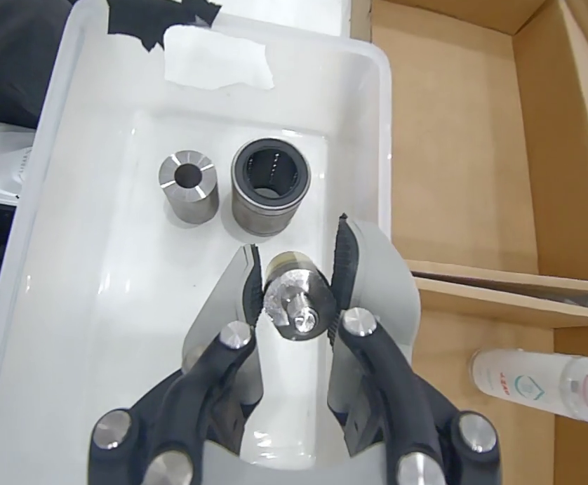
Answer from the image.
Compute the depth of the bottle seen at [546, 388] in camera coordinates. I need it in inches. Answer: 8 in
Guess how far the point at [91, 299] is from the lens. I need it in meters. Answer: 0.25 m
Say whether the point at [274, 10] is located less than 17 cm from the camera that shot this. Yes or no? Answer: no
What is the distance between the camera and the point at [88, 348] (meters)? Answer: 0.24 m
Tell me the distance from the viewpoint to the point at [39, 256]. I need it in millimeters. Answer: 178 mm
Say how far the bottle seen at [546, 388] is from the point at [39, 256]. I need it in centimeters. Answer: 31 cm
